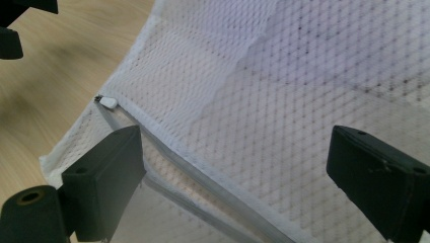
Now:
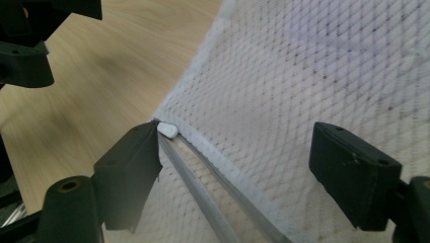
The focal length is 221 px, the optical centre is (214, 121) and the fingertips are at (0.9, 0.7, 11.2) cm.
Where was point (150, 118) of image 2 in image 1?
[95, 95]
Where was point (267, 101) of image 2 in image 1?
[186, 77]
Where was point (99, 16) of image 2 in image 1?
[56, 11]
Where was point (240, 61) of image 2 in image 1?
[168, 48]
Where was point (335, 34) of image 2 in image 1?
[232, 27]
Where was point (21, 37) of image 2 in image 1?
out of view
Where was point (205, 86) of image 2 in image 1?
[141, 68]
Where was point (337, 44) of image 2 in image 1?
[233, 33]
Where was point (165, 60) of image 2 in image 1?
[111, 50]
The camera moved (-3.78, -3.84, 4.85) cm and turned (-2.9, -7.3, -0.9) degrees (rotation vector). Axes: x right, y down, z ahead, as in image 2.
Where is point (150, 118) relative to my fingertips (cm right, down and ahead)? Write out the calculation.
In image 1: (95, 95)
Lens distortion: small
With the camera's turn undone = (95, 95) rotated by (2.9, 7.3, 0.9) degrees = (129, 84)
Parallax in y = 84 - 118 = -34 px
Pixels from centre = 84 - 121 = -37 px
Depth = (focal length * move down - pixels from centre * move ahead) / parallax = (221 * (-3.84) - (-37) * 4.85) / (-34) = (-848.64 - (-179.45)) / (-34) = -669.19 / (-34) = 19.7 cm
Right of the camera = (x - centre x) * depth / focal length = (150 - 214) * 19.7 / 221 = -5.7 cm
Down from the camera = (y - centre y) * depth / focal length = (118 - 121) * 19.7 / 221 = -0.3 cm
Offset = (right, down, depth) - fingertips = (-5.7, -0.3, 19.7) - (0.9, 0.7, 11.2) = (-6.6, -1.0, 8.5) cm
Between the fingers? no
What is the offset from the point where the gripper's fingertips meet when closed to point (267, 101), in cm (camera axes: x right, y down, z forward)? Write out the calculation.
In image 1: (186, 77)
Lens distortion: small
With the camera's turn undone = (186, 77) rotated by (2.9, 7.3, 0.9) degrees = (215, 65)
Parallax in x = 215 - 267 = -52 px
Pixels from centre = 215 - 214 = 1 px
Depth = (focal length * move right - pixels from centre * move ahead) / parallax = (221 * (-3.78) - 1 * 4.85) / (-52) = (-835.38 - 4.85) / (-52) = -840.23 / (-52) = 16.2 cm
Right of the camera = (x - centre x) * depth / focal length = (267 - 214) * 16.2 / 221 = 3.9 cm
Down from the camera = (y - centre y) * depth / focal length = (101 - 121) * 16.2 / 221 = -1.5 cm
Offset = (right, down, depth) - fingertips = (3.9, -1.5, 16.2) - (0.9, 0.7, 11.2) = (3.0, -2.2, 5.0) cm
Between the fingers? no
